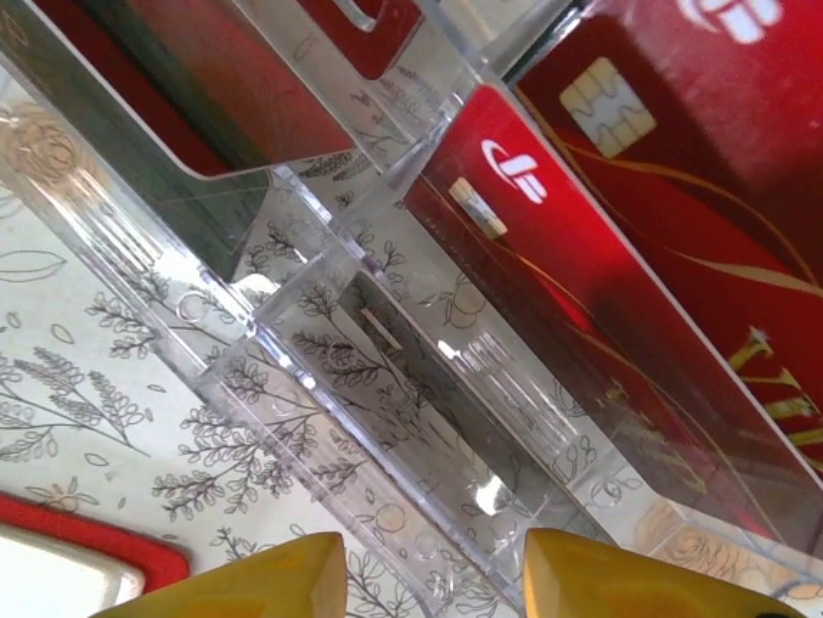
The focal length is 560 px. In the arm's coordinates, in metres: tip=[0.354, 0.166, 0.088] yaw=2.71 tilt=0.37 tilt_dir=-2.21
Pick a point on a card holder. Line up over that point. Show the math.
Card holder: at (382, 416)
Spot straight below the gripper: (411, 445)
Offset right in the picture ≈ -0.009 m
Offset up in the picture ≈ 0.009 m
Picture right, in the arm's axes = (cos(yaw), sin(yaw)) = (cos(2.71), sin(2.71)) = (-0.908, 0.418)
Picture up, in the arm's axes = (-sin(yaw), cos(yaw)) = (-0.418, -0.908)
Move = offset right × picture right + offset up × picture up = -0.009 × (-0.908, 0.418) + 0.009 × (-0.418, -0.908) = (0.004, -0.012) m
Goal = tip + move = (0.354, 0.166) + (0.004, -0.012) = (0.358, 0.154) m
Distance to move = √(0.004² + (-0.012)²) = 0.013 m
Lined up to begin with (within 0.02 m)? 0.013 < 0.02, so yes
